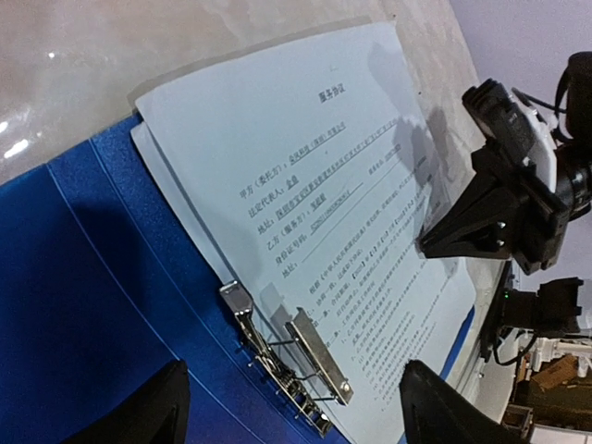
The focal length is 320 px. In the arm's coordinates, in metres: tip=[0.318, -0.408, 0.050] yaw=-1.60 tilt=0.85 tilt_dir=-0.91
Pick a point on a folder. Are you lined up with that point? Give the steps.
Folder: pixel (83, 305)
Spot straight below the gripper: (224, 343)
Error right in the image ≈ -0.059 m
Error up in the image ≈ 0.021 m
Image right, in the arm's axes = (cos(yaw), sin(yaw)) = (cos(-1.60), sin(-1.60)) = (-0.029, -1.000)
Image up, in the arm's axes = (-sin(yaw), cos(yaw)) = (1.000, -0.029)
Move = error right * image right + error up * image up = -0.059 * (-0.029, -1.000) + 0.021 * (1.000, -0.029) = (0.023, 0.058) m
Goal = tip + move = (0.318, -0.408) + (0.023, 0.058) = (0.341, -0.350) m
Distance to move = sqrt(0.023^2 + 0.058^2) = 0.062 m
Lined up (within 0.02 m)? 0.062 >= 0.02, so no
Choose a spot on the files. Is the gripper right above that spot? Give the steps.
Files: pixel (305, 166)
Spot straight below the gripper: (224, 343)
Error right in the image ≈ 0.045 m
Error up in the image ≈ 0.083 m
Image right, in the arm's axes = (cos(yaw), sin(yaw)) = (cos(-1.60), sin(-1.60)) = (-0.029, -1.000)
Image up, in the arm's axes = (-sin(yaw), cos(yaw)) = (1.000, -0.029)
Move = error right * image right + error up * image up = 0.045 * (-0.029, -1.000) + 0.083 * (1.000, -0.029) = (0.082, -0.047) m
Goal = tip + move = (0.318, -0.408) + (0.082, -0.047) = (0.400, -0.455) m
Distance to move = sqrt(0.082^2 + (-0.047)^2) = 0.095 m
Lined up (within 0.02 m)? 0.095 >= 0.02, so no
